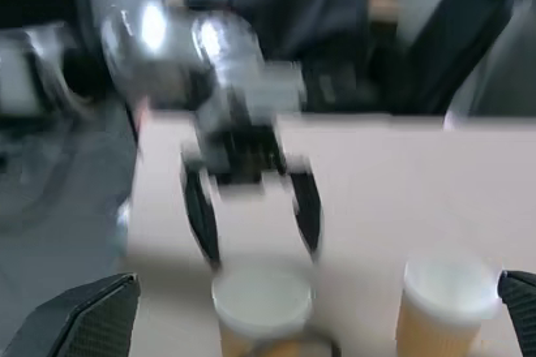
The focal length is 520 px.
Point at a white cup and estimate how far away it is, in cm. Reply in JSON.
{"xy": [262, 300], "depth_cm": 37.4}
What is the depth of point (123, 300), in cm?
9.4
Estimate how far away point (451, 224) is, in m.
0.605
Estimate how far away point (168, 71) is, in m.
0.390
